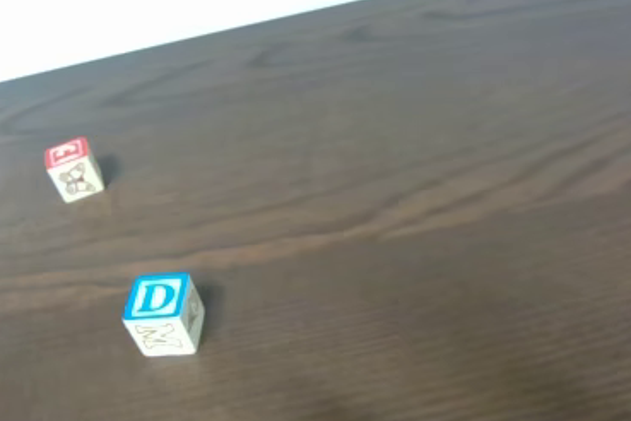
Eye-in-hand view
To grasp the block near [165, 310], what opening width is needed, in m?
About 0.041 m across.
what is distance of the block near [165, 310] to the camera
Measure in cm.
Roughly 26.9 cm.
